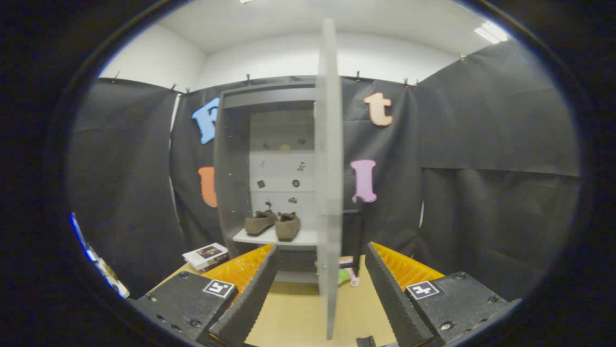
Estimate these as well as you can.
<question>Can you tell how far the grey shoe cabinet at pixel (232,160) is from the camera (cm)? A rough figure will do. Tell me briefly.</question>
<answer>It's about 67 cm away.</answer>
<question>Find the depth of the white shelf at pixel (300,237). Give it in cm. A rough figure will do. Tell me briefly.</question>
<answer>That's 65 cm.</answer>
<question>Between the point at (270,159) and the point at (369,91), what's closest to the camera? Tell me briefly.</question>
<answer>That would be the point at (270,159).</answer>
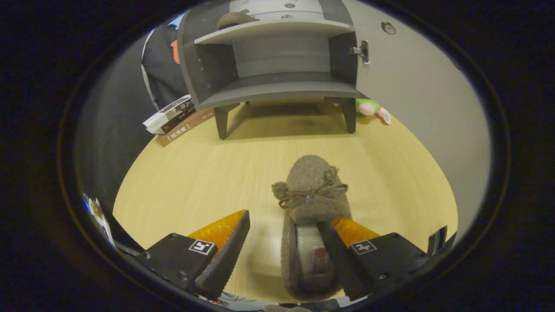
<question>Can you tell how far the point at (373,147) is from the camera (cm)? A rough figure will do. Tell me briefly.</question>
<answer>It's about 28 cm away.</answer>
<question>Find the depth of the grey shoe cabinet at pixel (277,82). Give it in cm. A rough figure will do. Tell me briefly.</question>
<answer>That's 28 cm.</answer>
<question>Between the wooden table at pixel (194,173) and the point at (244,126), what's closest to the camera? Tell me briefly.</question>
<answer>That would be the wooden table at pixel (194,173).</answer>
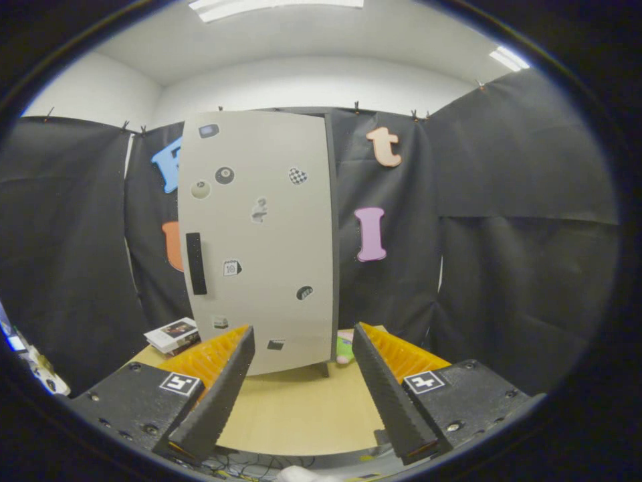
<question>Can you tell how far the shoe cabinet at pixel (264,234) is from the camera (cm)? A rough figure will do. Tell me briefly.</question>
<answer>It's about 41 cm away.</answer>
<question>Find the depth of the black vertical handle at pixel (196,263). Give it in cm. A rough figure will do. Tell me briefly.</question>
<answer>That's 36 cm.</answer>
<question>Between the square black-and-white marker at pixel (180,383) and the point at (396,233), what's closest to the camera? Tell me briefly.</question>
<answer>That would be the square black-and-white marker at pixel (180,383).</answer>
